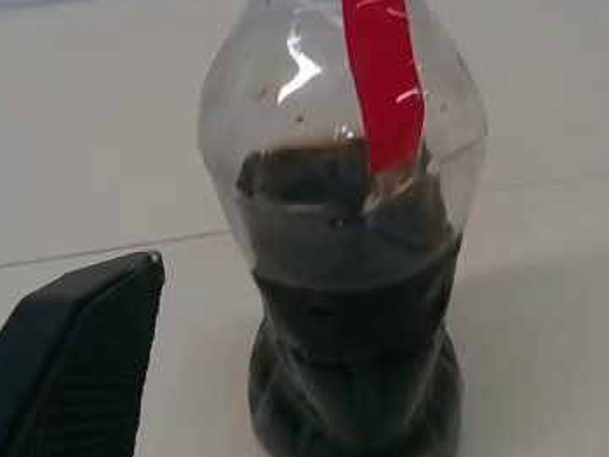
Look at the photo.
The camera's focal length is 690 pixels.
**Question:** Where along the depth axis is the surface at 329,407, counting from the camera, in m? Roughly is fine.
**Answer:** 0.17 m.

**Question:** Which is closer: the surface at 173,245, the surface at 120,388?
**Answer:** The surface at 120,388.

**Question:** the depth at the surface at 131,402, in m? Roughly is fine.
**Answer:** 0.09 m.

